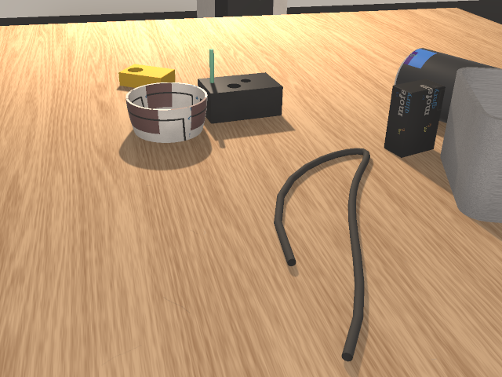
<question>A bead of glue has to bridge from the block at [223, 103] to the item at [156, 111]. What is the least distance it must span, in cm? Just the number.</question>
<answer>0.5</answer>
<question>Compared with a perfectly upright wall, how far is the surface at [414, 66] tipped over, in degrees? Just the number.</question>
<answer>41</answer>
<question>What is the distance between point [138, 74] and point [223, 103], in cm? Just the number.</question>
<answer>16.4</answer>
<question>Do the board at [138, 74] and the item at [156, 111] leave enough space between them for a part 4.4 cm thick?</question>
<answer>Yes</answer>
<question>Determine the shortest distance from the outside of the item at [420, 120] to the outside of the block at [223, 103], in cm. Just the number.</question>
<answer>13.7</answer>
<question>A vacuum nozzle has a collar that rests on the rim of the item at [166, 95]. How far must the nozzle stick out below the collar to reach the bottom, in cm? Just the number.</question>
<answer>3.6</answer>
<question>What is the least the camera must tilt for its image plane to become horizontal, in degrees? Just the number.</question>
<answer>61</answer>
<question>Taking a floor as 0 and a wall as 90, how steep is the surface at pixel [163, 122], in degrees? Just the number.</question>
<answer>84</answer>
